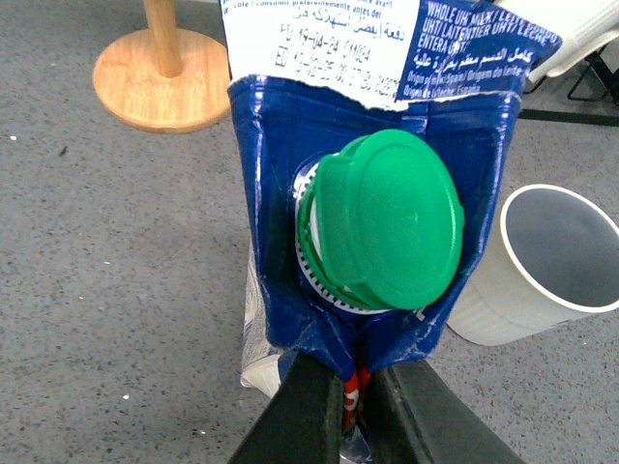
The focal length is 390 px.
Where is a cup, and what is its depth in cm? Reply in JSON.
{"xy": [545, 248], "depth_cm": 26.6}
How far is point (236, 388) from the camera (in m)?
0.24
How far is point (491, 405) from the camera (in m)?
0.26
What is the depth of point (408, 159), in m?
0.07
